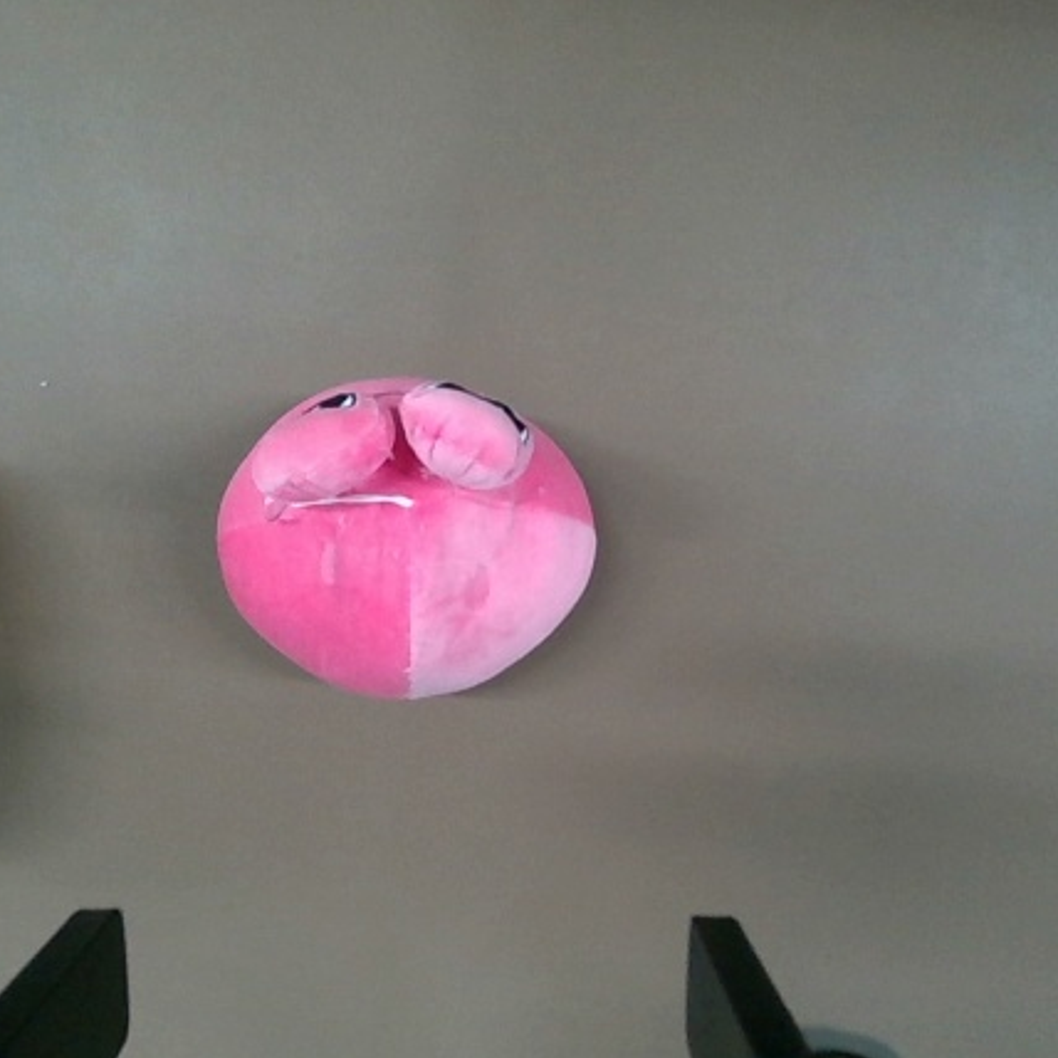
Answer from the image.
Operator: Determine the physical width of the toy. Measure in meters.
Robot: 0.157
Operator: Can you tell how far the toy is from the camera? Measure in meters.
Robot: 0.406
